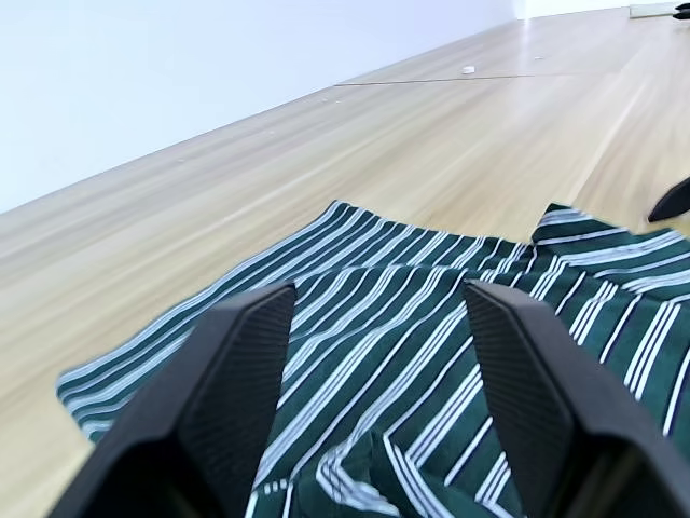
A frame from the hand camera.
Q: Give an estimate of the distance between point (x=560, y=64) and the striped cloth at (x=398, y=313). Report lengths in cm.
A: 67
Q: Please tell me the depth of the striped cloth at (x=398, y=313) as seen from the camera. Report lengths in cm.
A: 21
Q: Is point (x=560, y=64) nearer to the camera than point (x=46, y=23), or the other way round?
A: point (x=46, y=23)
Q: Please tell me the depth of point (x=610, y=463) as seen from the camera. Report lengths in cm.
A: 5
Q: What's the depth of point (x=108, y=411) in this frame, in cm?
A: 20
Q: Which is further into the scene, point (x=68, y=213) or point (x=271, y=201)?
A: point (x=68, y=213)
